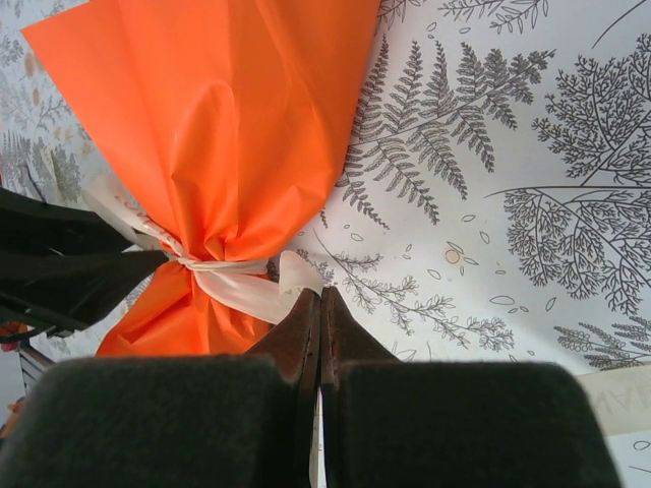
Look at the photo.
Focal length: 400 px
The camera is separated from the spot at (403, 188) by 0.217 m.
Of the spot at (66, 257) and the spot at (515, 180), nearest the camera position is the spot at (515, 180).
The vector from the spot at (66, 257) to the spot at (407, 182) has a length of 0.235 m.
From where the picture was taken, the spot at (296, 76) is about 0.186 m away.
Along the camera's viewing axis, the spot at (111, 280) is 0.297 m out.
